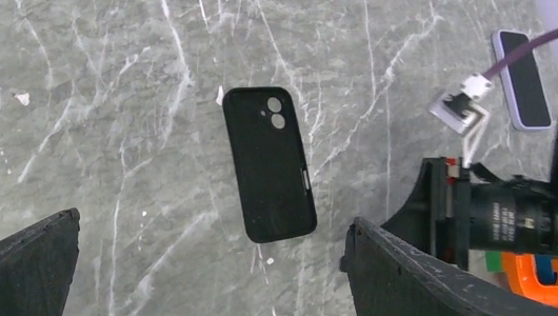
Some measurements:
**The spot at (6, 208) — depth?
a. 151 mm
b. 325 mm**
b. 325 mm

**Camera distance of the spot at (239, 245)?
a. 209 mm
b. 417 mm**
b. 417 mm

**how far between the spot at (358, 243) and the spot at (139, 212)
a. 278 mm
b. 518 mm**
a. 278 mm

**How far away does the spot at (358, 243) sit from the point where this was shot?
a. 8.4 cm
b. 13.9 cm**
b. 13.9 cm

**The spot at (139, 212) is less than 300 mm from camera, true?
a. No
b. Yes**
a. No

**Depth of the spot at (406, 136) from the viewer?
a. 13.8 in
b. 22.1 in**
b. 22.1 in

